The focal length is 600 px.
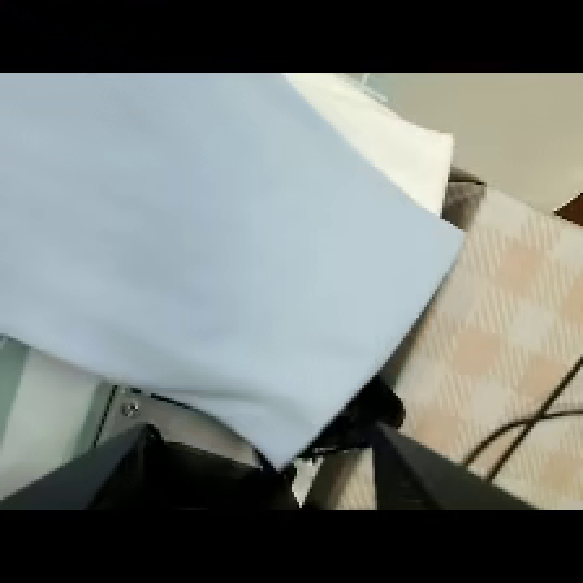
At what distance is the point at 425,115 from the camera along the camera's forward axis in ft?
1.409

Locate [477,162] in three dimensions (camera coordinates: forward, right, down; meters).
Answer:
(0.449, 0.169, -0.121)

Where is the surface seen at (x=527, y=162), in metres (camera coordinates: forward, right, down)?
(0.460, 0.210, -0.124)

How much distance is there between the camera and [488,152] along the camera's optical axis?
0.449 m

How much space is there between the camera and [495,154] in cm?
45.1

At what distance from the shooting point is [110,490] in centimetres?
15.9

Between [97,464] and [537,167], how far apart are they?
0.431 m

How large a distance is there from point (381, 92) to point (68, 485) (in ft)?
1.192

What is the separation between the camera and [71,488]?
14.3cm

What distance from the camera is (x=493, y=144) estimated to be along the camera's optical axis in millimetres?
449

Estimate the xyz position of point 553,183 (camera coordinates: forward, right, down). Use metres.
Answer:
(0.470, 0.235, -0.110)

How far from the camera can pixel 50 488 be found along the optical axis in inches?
5.61

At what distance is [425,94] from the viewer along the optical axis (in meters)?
0.426

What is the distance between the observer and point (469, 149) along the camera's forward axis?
44.5 centimetres
